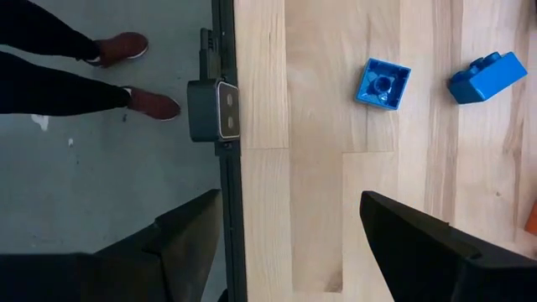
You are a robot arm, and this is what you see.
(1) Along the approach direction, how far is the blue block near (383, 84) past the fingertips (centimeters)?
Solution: Something like 11.9 cm.
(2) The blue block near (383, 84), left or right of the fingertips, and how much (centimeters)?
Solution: About 7.6 cm right.
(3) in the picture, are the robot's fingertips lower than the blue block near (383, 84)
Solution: Yes.
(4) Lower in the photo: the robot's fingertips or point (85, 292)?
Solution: In the photo, point (85, 292) appears lower than the robot's fingertips.
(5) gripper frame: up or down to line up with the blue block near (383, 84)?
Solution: You'd move up.
